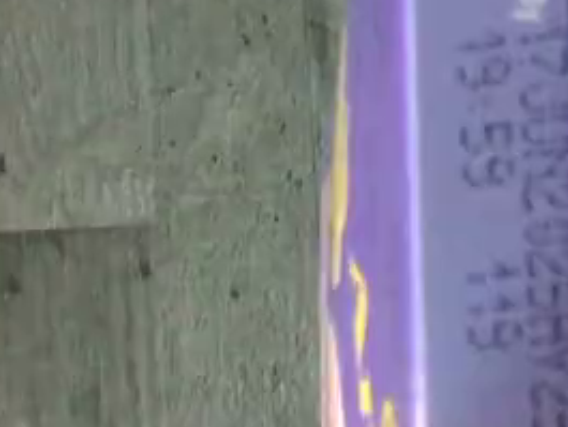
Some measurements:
Tell me the distance from the camera to pixel (153, 423). Use inches. Roughly is fine.
Answer: That's 18 in.
Report the depth value at pixel (288, 71). Use inches. Roughly is fine.
Answer: Depth: 18 in.
does pixel (301, 99) sit further than 10 in away from the lens
Answer: Yes.
What depth would a depth sensor at the camera report for pixel (13, 273) in inches? Roughly is fine.
Answer: It's about 18 in away.
What is the Euclidean distance between pixel (219, 410) and pixel (54, 123) in inches? Roughly is fine.
Answer: Straight line: 5 in.
In this picture, how far from the camera is pixel (219, 410) in inches? Roughly is fine.
Answer: 18 in, roughly.
From this vantage point, how far off is pixel (54, 123) in inches? Roughly is fine.
Answer: It's roughly 18 in from the lens.
